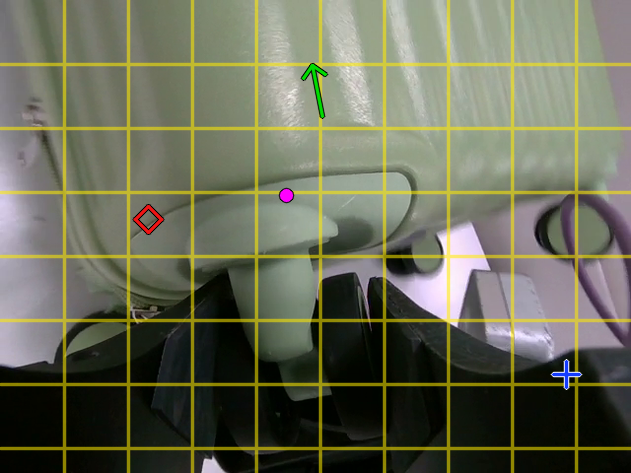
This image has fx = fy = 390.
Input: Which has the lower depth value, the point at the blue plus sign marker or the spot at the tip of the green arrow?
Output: point at the blue plus sign marker
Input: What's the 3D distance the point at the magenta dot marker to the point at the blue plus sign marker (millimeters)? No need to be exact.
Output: 82
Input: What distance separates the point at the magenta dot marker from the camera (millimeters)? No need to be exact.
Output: 107
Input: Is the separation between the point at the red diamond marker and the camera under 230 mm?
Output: yes
